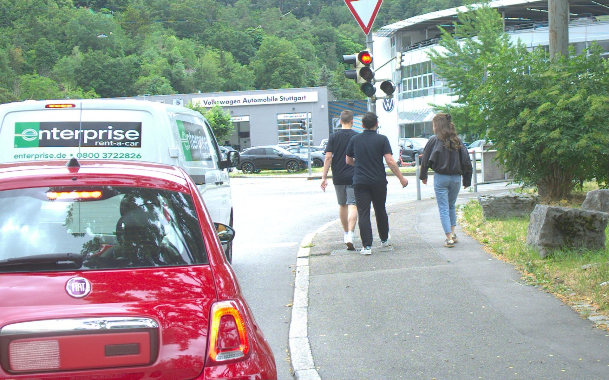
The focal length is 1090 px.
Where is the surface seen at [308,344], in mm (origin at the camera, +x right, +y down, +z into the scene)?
(47, 1173, 8079)

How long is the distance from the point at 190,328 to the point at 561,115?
1428 cm

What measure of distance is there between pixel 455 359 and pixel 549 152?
1134 cm

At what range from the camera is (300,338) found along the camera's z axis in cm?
848

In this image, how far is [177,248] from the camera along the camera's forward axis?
4899 millimetres

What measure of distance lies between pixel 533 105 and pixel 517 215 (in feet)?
11.5

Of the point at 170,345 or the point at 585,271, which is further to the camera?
the point at 585,271

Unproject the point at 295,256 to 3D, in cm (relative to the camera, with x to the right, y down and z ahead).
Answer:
(-9, 95, 1476)

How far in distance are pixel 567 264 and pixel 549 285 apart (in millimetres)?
883

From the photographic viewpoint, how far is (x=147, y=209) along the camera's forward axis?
526 centimetres

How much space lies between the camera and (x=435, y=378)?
6.79 metres

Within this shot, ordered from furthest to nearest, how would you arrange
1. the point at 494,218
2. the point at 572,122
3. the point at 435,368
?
1. the point at 572,122
2. the point at 494,218
3. the point at 435,368

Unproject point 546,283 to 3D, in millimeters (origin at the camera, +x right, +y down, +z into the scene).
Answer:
(2283, 904, 10154)

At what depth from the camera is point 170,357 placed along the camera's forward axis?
4.12m

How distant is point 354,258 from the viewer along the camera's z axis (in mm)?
13109

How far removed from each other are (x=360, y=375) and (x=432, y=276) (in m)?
4.09

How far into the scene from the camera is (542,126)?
17.8 meters

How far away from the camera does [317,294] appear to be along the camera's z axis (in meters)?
10.6

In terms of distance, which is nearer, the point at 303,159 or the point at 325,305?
the point at 325,305

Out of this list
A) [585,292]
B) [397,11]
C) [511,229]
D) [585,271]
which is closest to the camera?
[585,292]

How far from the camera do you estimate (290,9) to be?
36883mm

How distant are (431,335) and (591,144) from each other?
10.1 m

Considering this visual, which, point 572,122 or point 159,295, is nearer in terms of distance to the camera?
point 159,295
